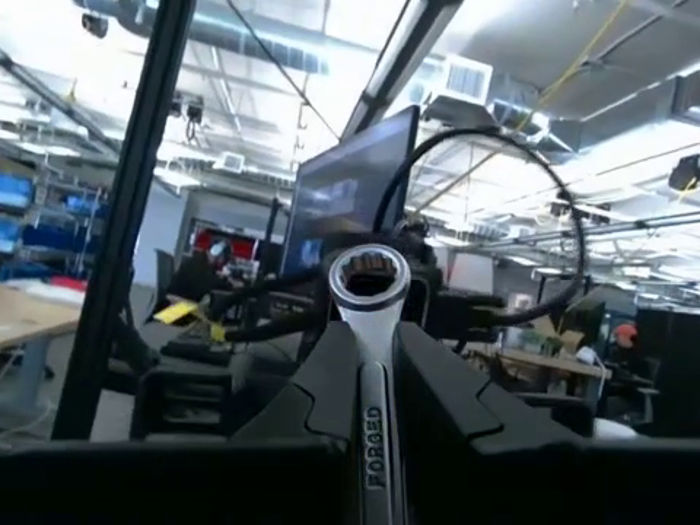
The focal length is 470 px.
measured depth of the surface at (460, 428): 6.4 centimetres.
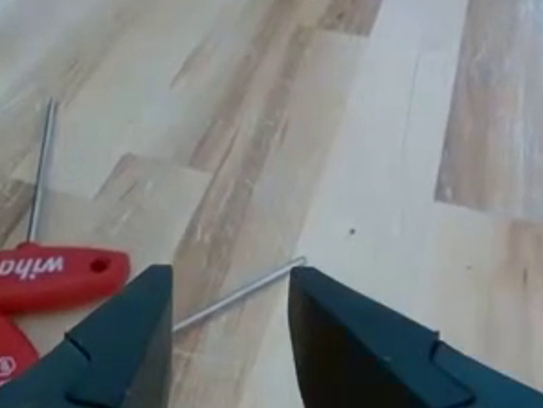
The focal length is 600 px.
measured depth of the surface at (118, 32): 33.5 centimetres.
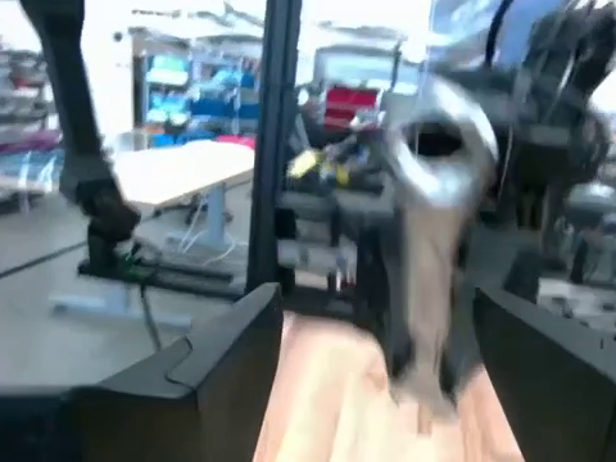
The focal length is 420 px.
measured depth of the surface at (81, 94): 58.5 centimetres.
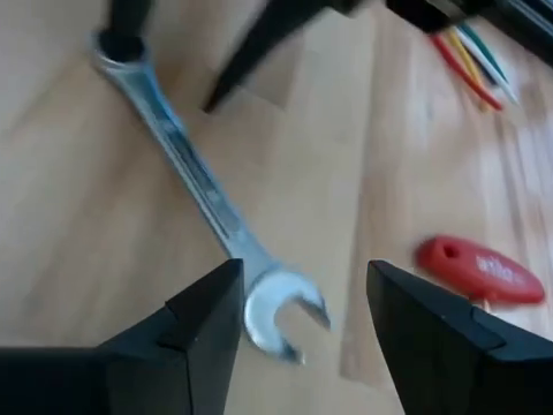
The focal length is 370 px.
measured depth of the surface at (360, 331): 15.2 centimetres.
